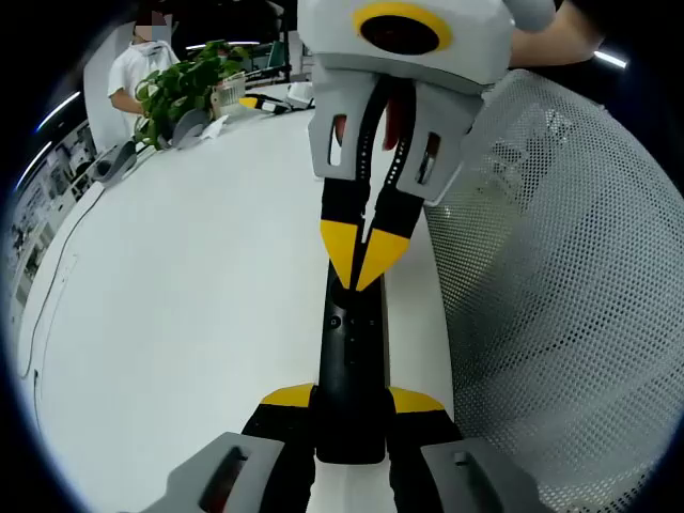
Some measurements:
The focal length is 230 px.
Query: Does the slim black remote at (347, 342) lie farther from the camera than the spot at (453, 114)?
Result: yep
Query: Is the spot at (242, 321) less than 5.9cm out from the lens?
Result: nope
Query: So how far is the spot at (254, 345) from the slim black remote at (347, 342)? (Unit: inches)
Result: 2.5
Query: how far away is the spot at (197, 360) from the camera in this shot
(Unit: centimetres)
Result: 12.2
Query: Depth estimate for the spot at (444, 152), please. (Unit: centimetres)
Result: 9.0
